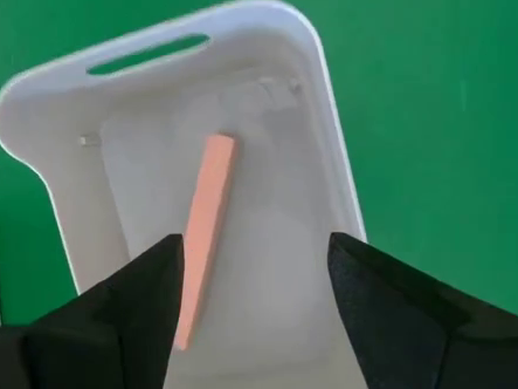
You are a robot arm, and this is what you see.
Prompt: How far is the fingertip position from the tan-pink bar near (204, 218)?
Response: 10.2 cm

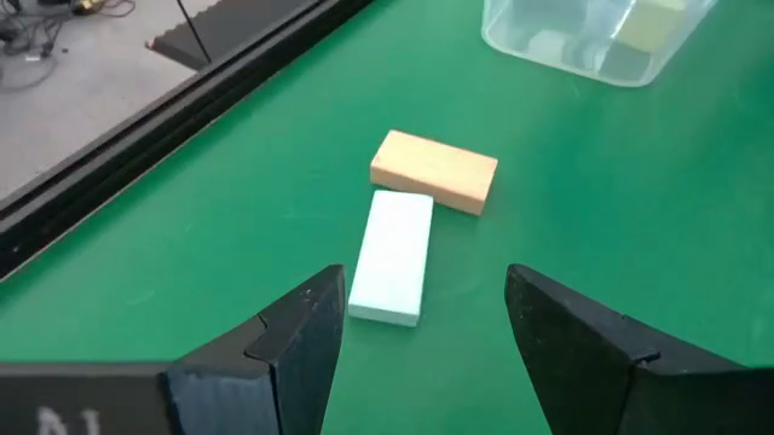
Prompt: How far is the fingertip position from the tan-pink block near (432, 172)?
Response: 10.0 cm

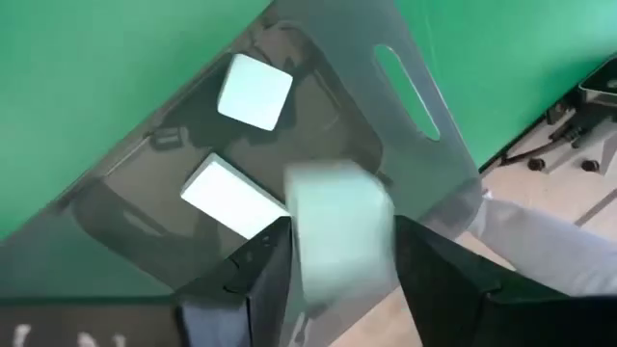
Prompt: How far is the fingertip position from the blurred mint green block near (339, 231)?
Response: 1.7 cm

